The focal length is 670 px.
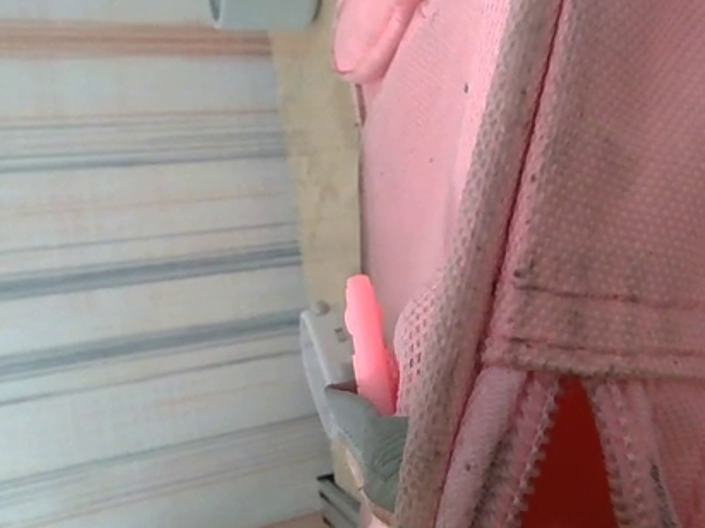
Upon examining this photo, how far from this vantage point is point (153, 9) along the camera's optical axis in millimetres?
702

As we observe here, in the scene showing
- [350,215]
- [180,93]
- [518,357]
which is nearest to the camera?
[518,357]

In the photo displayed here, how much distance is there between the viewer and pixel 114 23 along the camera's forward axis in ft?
2.269

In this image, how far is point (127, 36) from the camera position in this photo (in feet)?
2.283

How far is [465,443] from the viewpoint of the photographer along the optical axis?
63mm

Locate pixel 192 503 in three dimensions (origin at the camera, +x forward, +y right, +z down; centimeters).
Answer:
(70.4, -16.5, 24.9)

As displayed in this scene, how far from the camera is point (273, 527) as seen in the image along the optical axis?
28.71 inches

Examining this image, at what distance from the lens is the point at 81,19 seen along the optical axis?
68.2 cm

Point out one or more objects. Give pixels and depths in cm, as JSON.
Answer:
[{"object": "zip", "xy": [637, 470], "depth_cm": 6.5}]

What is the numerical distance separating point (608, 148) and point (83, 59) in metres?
0.700

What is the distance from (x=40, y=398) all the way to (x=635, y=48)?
27.38 inches

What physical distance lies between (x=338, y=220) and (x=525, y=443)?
498mm

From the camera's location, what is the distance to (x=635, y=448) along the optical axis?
65 mm

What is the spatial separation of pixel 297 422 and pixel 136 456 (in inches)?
6.52

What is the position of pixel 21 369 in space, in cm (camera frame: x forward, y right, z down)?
(66.2, -30.9, 10.0)

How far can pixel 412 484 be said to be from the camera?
6.4 cm

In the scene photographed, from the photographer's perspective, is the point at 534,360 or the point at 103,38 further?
the point at 103,38

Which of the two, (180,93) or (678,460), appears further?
(180,93)
